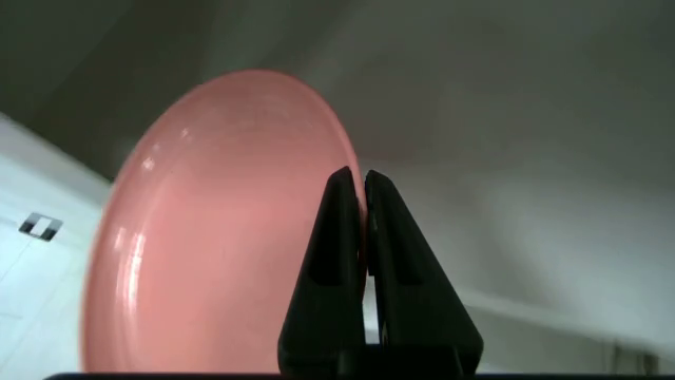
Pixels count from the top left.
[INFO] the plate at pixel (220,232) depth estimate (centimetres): 16
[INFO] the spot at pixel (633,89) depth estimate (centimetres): 20
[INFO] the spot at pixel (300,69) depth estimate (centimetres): 32
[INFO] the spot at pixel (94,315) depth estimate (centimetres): 17
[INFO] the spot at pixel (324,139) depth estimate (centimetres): 13
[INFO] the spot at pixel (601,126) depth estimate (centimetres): 20
